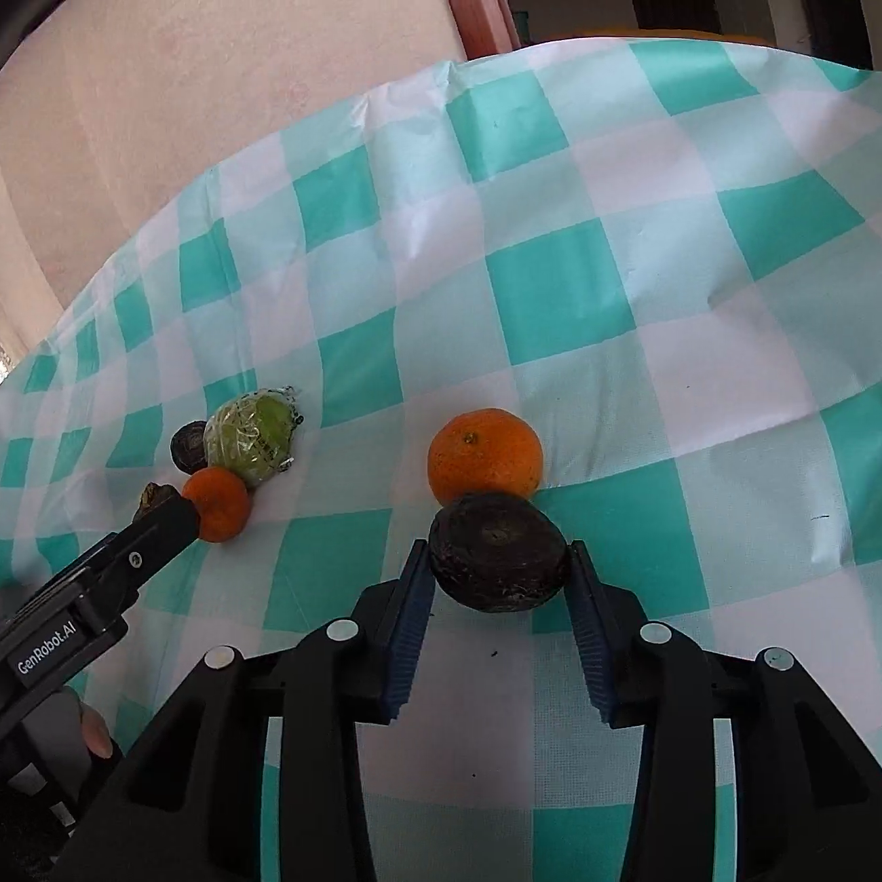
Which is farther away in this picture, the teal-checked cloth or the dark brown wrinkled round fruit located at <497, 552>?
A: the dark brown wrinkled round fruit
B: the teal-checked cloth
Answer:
B
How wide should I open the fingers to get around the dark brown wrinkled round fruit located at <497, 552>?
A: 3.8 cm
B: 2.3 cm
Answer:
A
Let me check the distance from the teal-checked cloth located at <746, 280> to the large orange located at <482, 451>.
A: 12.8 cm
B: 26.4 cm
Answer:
A
